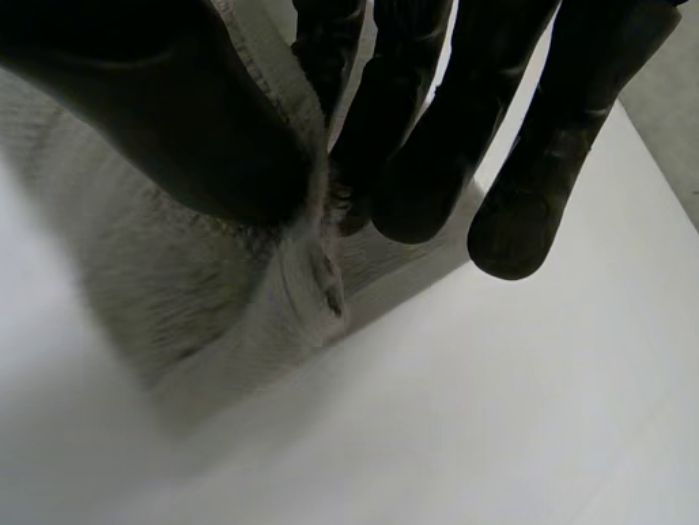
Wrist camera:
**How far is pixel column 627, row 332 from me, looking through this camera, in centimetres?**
Close to 42.7 centimetres.

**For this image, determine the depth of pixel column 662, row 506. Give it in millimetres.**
373 millimetres or so.

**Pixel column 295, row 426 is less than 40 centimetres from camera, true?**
yes

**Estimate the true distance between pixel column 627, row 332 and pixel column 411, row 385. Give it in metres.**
Roughly 0.236 metres in a straight line.

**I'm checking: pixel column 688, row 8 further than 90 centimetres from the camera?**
no

